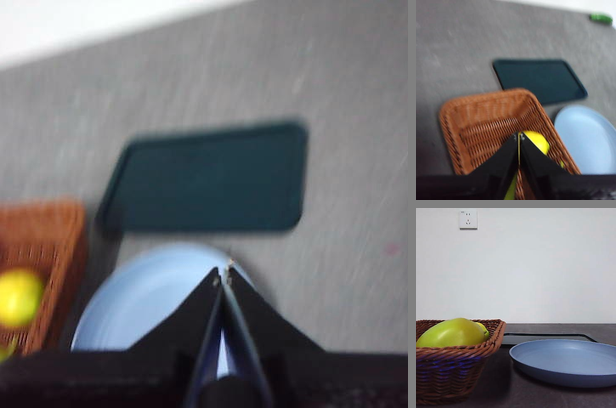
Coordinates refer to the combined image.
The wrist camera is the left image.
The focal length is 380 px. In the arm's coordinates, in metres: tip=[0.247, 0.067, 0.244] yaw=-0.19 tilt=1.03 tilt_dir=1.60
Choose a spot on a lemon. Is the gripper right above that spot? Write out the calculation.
Lemon: pixel (16, 297)
Where the gripper would land: (320, 406)
Error right in the picture ≈ -0.306 m
Error up in the picture ≈ 0.111 m
Picture right, in the arm's axes = (cos(yaw), sin(yaw)) = (cos(-0.19), sin(-0.19)) = (0.982, -0.189)
Picture up, in the arm's axes = (-sin(yaw), cos(yaw)) = (0.189, 0.982)
Move = error right · picture right + error up · picture up = -0.306 · (0.982, -0.189) + 0.111 · (0.189, 0.982) = (-0.280, 0.167) m
Target = tip + move = (0.247, 0.067) + (-0.280, 0.167) = (-0.033, 0.234) m
Distance to move = √((-0.280)² + 0.167²) = 0.326 m
Lined up (within 0.02 m)? 0.326 ≥ 0.02, so no
